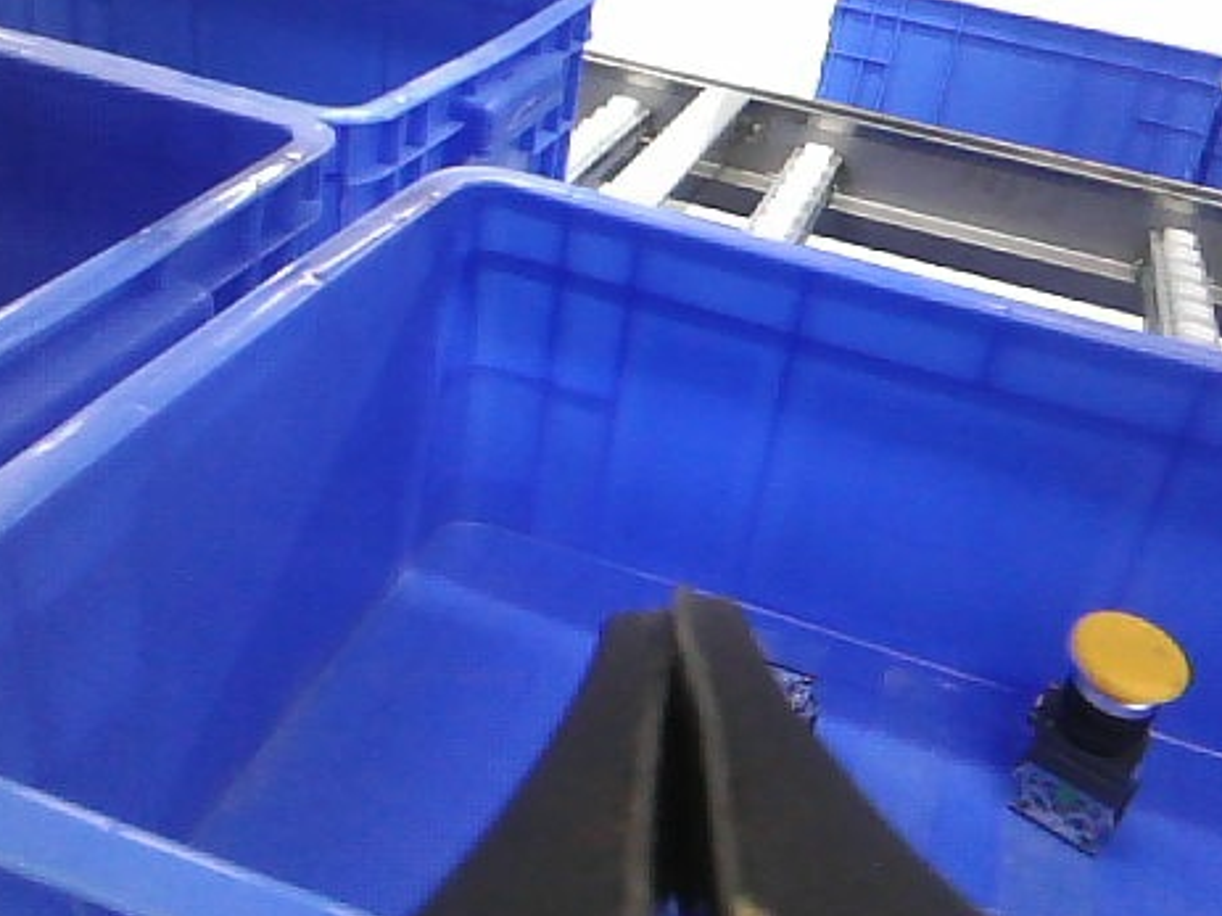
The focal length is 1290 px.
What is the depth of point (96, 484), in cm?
29.8
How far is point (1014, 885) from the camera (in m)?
0.415
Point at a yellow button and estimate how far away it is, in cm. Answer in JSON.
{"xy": [1128, 661], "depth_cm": 40.4}
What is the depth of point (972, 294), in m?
0.436
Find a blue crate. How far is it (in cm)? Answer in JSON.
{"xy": [1128, 101], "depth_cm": 115.1}
